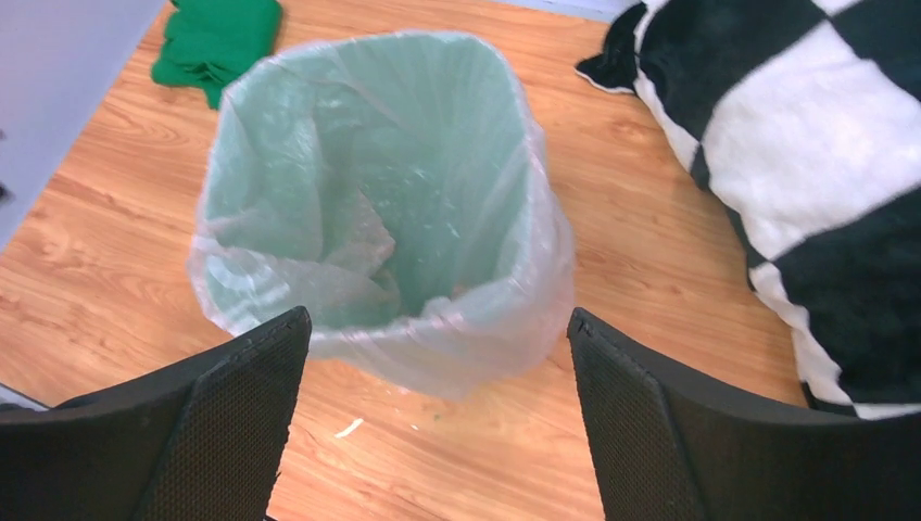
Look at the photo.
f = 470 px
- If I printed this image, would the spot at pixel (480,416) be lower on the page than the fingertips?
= yes
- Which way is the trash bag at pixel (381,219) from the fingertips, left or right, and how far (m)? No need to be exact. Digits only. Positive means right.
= -0.07
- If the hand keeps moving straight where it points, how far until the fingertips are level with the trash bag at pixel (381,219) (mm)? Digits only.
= 263
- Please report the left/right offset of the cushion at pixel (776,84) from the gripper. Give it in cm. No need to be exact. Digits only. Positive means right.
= 26
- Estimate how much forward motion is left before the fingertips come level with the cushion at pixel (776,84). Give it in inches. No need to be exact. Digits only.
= 10
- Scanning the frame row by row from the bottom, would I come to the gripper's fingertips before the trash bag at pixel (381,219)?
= yes
